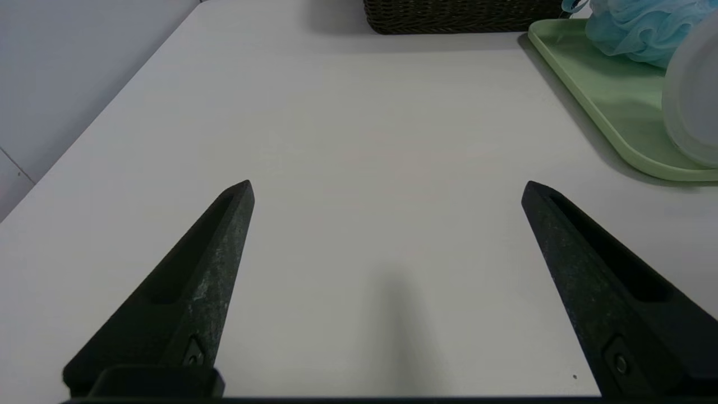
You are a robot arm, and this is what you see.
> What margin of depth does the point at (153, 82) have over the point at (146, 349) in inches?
Looks like 12.0in.
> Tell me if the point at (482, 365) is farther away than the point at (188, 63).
No
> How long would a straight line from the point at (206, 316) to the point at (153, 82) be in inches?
Straight line: 14.3in.
